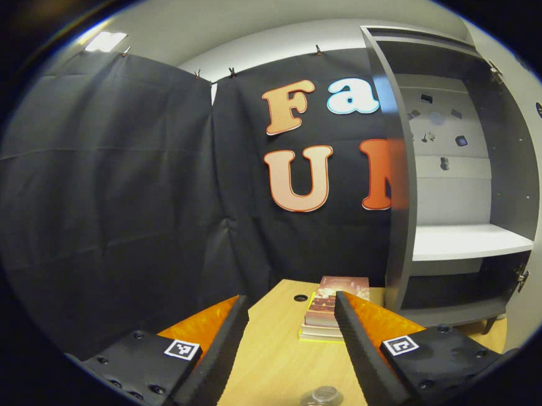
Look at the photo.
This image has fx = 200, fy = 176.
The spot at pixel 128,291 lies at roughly 54.1 centimeters from the camera.
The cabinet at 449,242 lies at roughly 30.3 centimeters from the camera.
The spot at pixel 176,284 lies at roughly 72.0 centimeters from the camera.
